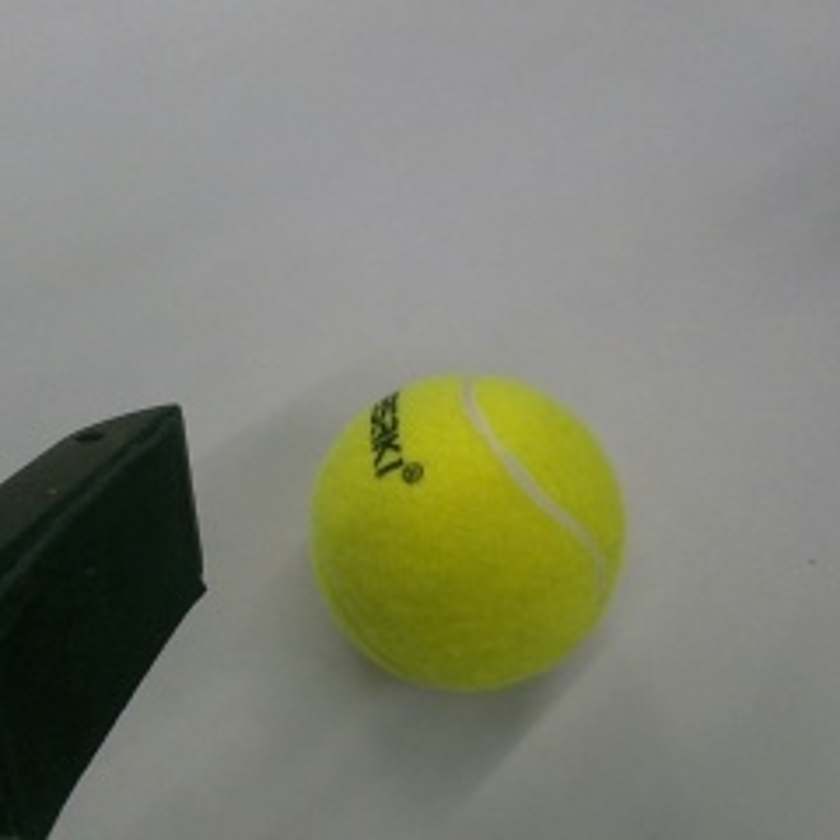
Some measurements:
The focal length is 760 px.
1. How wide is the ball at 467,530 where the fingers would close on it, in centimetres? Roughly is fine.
6
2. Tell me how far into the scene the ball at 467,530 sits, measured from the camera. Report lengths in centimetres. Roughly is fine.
13
